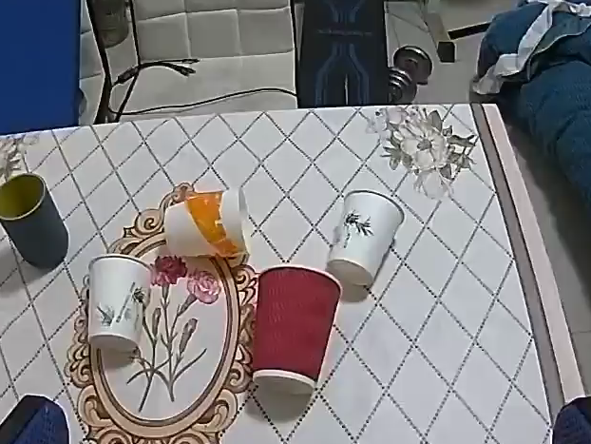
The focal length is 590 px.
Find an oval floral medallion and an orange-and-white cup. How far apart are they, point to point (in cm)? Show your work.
Oval floral medallion: at (158, 409), depth ≈ 57.3 cm
Orange-and-white cup: at (205, 224), depth ≈ 63.8 cm
Gap across the image ≈ 19.5 cm
Depth gap = 63.8 − 57.3 = 6.5 cm
Distance = √(gap across the image² + depth gap²) = √(19.5² + 6.5²) = 20.6 cm
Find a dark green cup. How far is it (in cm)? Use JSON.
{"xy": [26, 211], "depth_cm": 64.9}
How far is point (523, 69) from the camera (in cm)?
169.1
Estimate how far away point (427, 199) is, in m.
0.74
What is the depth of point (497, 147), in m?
0.80
